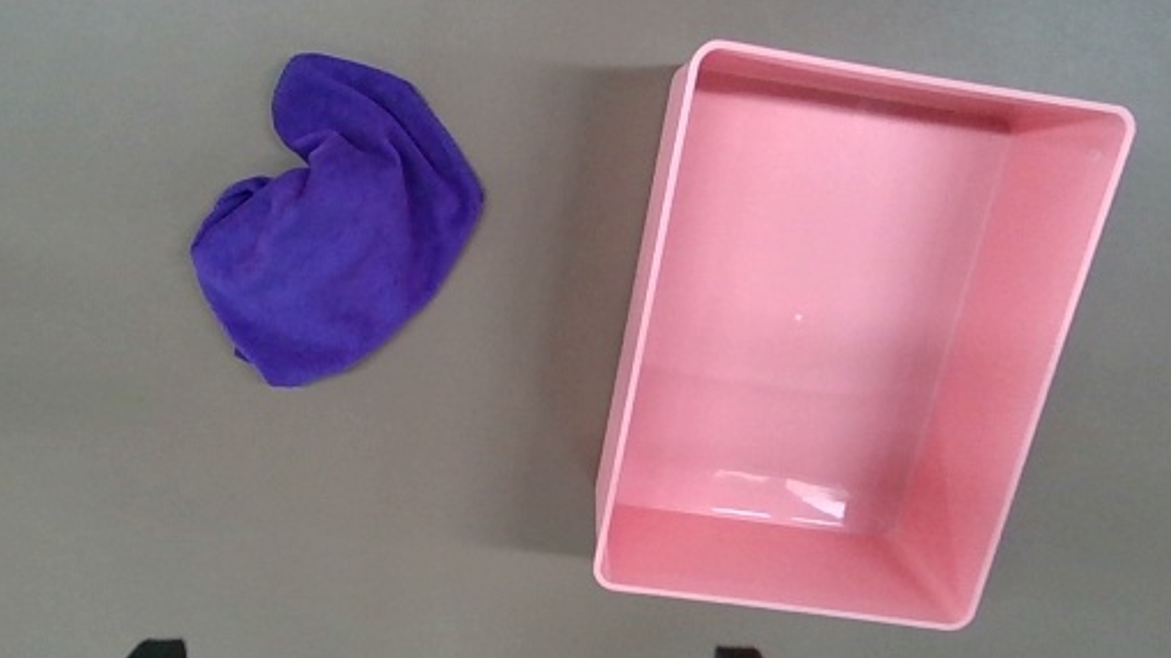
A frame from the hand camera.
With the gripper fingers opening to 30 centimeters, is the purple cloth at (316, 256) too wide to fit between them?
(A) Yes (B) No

B

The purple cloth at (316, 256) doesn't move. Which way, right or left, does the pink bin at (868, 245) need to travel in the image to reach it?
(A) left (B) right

A

